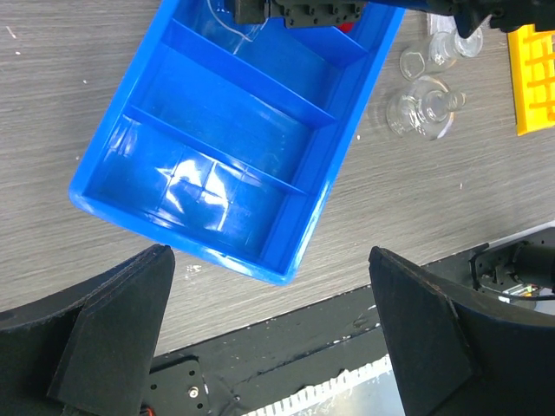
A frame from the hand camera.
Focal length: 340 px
If the hand keeps moving straight where it points, how far until the fingertips are level with the blue divided tray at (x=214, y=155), in m?
0.178 m

left or right for the blue divided tray
left

